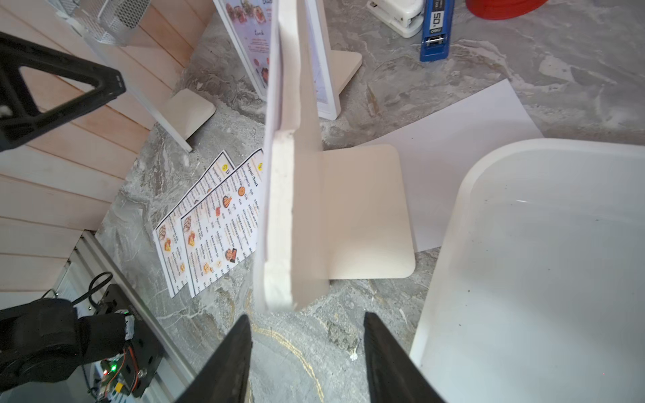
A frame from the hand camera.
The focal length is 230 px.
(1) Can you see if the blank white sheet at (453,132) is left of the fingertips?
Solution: No
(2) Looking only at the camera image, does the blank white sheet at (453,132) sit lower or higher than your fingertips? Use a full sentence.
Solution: In the camera image, the blank white sheet at (453,132) appears higher than the fingertips.
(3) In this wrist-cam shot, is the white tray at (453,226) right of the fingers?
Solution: Yes
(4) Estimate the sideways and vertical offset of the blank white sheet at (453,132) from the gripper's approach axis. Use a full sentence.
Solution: Aligning the claw with the blank white sheet at (453,132) in gripper coordinates takes 164 millimeters to the right and 36 millimeters up.
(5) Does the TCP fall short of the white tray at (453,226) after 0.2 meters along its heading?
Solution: No
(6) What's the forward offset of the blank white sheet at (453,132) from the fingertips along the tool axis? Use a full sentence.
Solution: In the pointing direction, the distance still to close between the jaws and the blank white sheet at (453,132) is 203 millimeters.
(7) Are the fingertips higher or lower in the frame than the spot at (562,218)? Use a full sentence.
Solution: The fingertips are lower in the frame.
